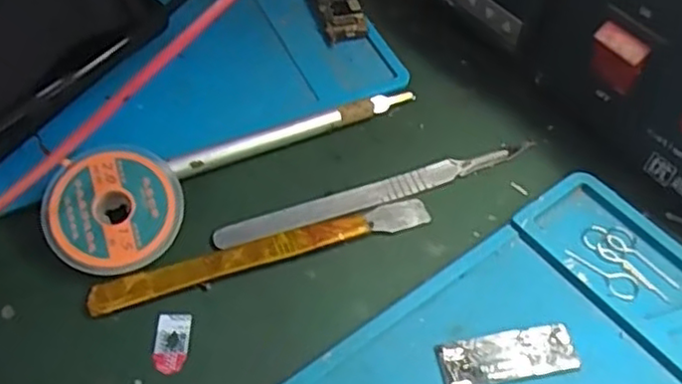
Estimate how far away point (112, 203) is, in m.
0.231
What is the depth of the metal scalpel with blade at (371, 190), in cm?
25.7
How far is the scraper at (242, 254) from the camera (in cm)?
23.9
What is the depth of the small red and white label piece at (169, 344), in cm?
21.9
